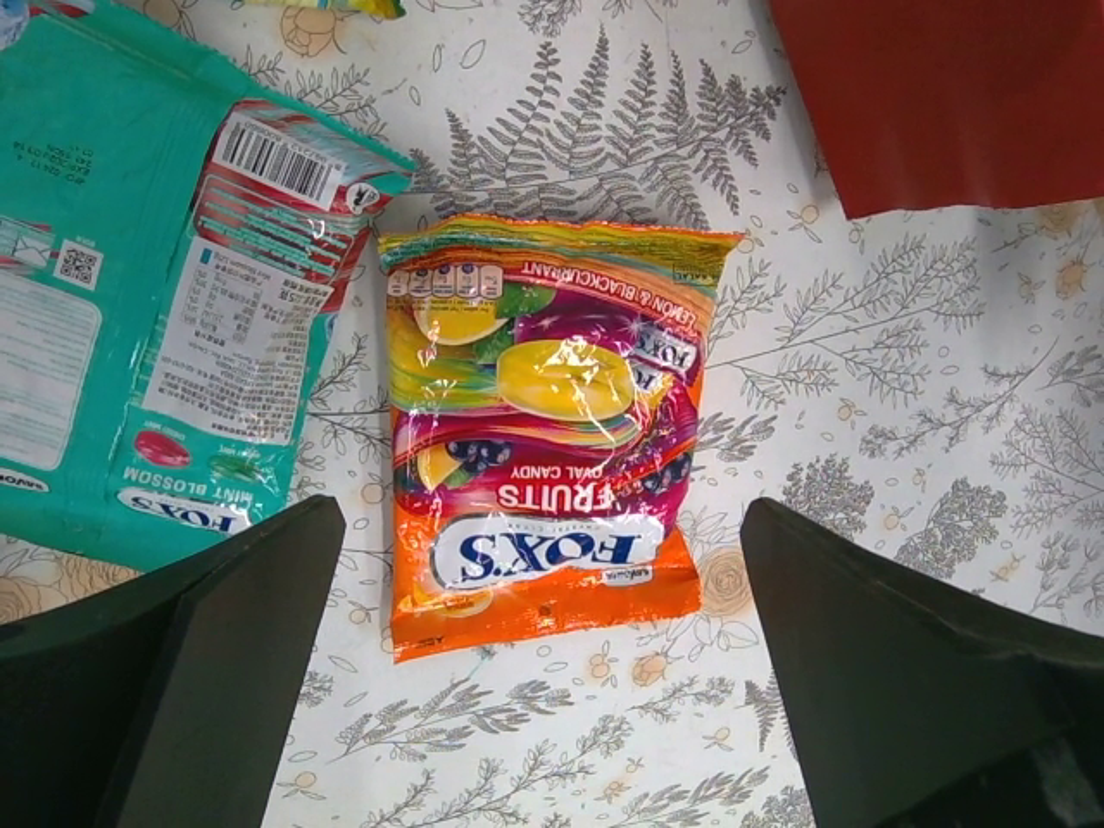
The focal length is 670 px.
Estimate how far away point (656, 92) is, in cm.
26.2
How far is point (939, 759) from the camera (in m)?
0.075
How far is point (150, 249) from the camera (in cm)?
20.5
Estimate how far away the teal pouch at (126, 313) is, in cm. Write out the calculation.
Actual span ≈ 17.1 cm
Edges: (39, 541), (223, 60)
Span in the image = √((223 - 39)² + (541 - 60)²) = 515 px
Depth = focal length × actual span / span in the image = 670 × 17.1 / 515 = 22.2 cm
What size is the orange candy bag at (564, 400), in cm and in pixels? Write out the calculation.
Actual span ≈ 17.1 cm
Edges: (559, 224), (571, 629)
Span in the image = √((571 - 559)² + (629 - 224)²) = 405 px
